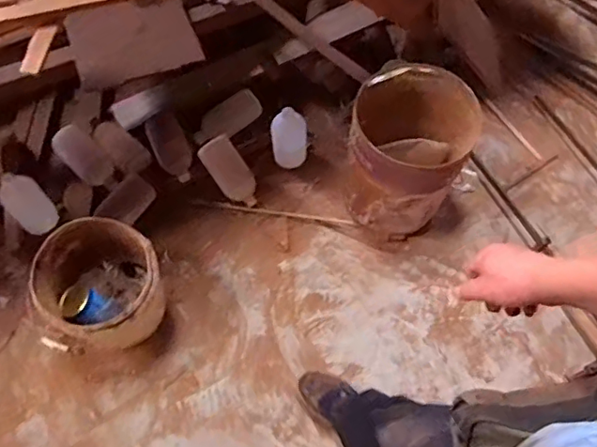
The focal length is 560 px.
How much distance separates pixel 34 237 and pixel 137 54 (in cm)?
58.1

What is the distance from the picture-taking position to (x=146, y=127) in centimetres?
155.6

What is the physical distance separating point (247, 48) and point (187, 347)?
0.862 m

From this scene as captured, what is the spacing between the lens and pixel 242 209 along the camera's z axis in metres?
1.544

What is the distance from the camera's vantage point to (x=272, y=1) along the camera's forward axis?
160.6cm

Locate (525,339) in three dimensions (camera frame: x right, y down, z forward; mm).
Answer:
(570, 292, 1398)

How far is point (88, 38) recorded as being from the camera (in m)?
1.550

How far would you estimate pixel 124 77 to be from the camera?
1591mm

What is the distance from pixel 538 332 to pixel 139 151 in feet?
3.777

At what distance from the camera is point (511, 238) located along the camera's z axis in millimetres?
1521

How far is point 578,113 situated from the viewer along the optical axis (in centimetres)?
168.4

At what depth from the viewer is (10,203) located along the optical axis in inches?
55.03

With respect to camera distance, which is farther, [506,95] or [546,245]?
[506,95]

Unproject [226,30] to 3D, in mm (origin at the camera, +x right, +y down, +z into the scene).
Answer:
(-205, -551, 1588)

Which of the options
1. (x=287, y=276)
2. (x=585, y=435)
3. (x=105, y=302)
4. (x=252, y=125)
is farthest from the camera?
(x=252, y=125)

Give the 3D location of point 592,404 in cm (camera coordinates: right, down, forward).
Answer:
(27.9, 17.2, 52.8)

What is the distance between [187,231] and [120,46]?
0.565 meters

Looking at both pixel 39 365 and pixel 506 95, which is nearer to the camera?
pixel 39 365

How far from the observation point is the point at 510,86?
5.692 ft

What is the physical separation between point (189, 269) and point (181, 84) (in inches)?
20.55

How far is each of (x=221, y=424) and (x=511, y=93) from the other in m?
1.283

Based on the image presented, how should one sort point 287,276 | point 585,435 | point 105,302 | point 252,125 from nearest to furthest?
1. point 585,435
2. point 105,302
3. point 287,276
4. point 252,125
